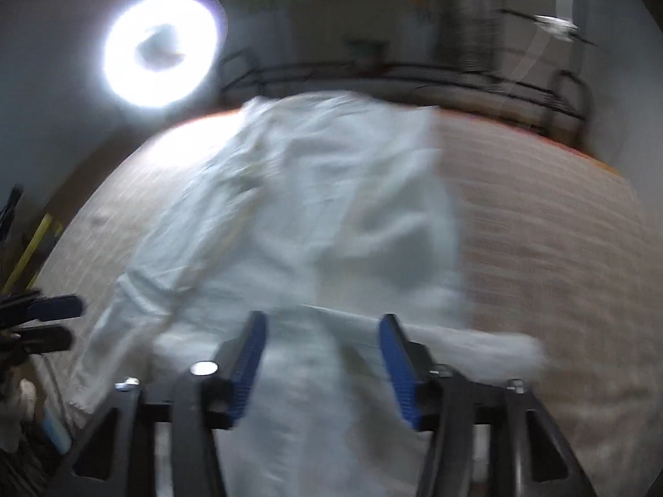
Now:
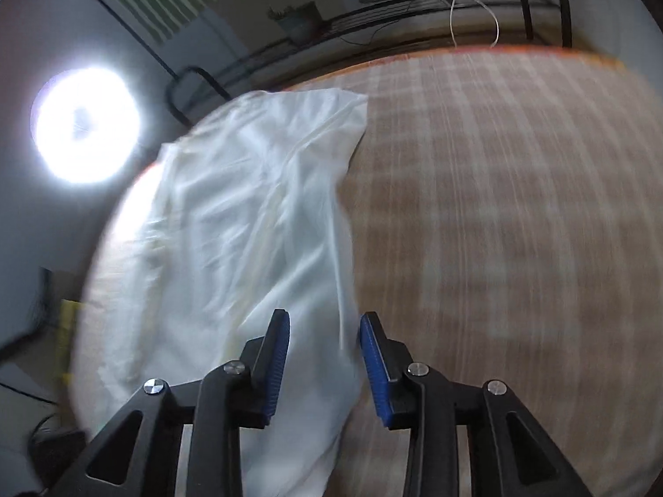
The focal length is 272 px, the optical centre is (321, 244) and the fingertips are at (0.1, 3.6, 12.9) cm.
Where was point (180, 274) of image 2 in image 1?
[284, 201]
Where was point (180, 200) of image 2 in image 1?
[281, 146]
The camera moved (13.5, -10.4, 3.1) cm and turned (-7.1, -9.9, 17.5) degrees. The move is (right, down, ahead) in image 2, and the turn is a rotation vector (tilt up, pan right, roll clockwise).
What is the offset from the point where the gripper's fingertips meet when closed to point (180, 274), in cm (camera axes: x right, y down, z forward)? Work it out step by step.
Match in image 1: (284, 201)
Lens distortion: too large to triangulate
Depth ≈ 24.6 cm
Right of the camera ≈ -14.1 cm
Down from the camera ≈ 3.0 cm
From the fingertips = (right, down, depth) − fingertips = (-14.1, 3.0, 24.6) − (0.1, 3.6, 12.9) = (-14.2, -0.6, 11.7) cm
Would the fingertips close on that exact spot? no
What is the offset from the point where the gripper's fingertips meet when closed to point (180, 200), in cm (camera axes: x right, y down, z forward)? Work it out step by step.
Match in image 1: (281, 146)
Lens distortion: too large to triangulate
Depth ≈ 30.0 cm
Right of the camera ≈ -17.3 cm
Down from the camera ≈ -5.3 cm
From the fingertips = (right, down, depth) − fingertips = (-17.3, -5.3, 30.0) − (0.1, 3.6, 12.9) = (-17.4, -8.9, 17.1) cm
Would the fingertips close on that exact spot? no
